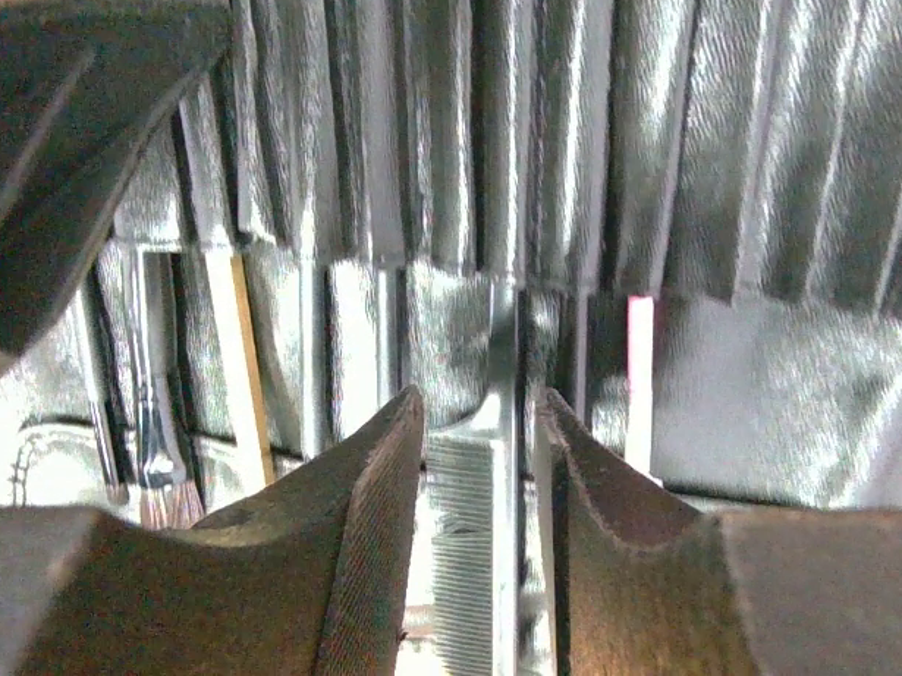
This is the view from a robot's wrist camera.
The lateral offset of the pink stick at (640, 361) from the gripper fingertips is 3.6 centimetres right.
Taken left-right from the claw, the case at (800, 148) is located 6.1 centimetres right.
The left-right offset of the comb at (465, 559) with respect to the end effector is 0.5 centimetres left.
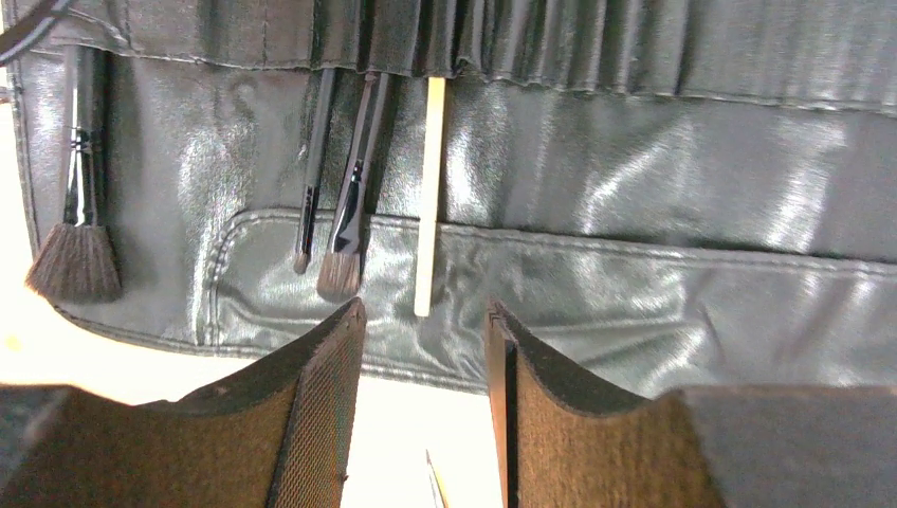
The lateral offset of the fluffy brush at (74, 254) from the gripper fingertips is 17.0 centimetres left.
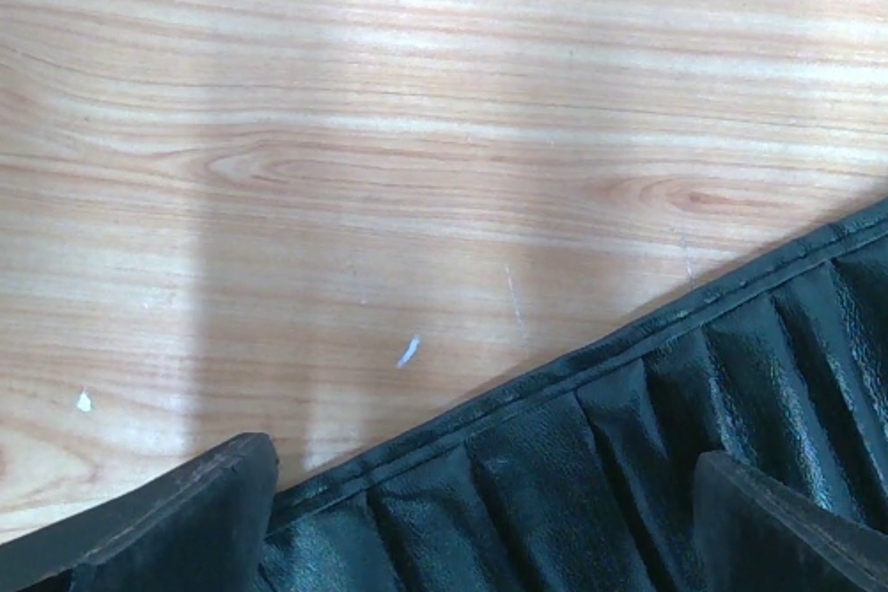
The lateral offset of the case at (855, 467) from the gripper fingertips is 7.5 centimetres right.
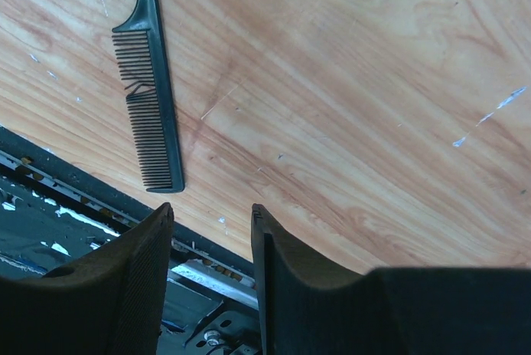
The lateral offset of the comb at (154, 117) from the gripper fingertips is 3.3 centimetres left.
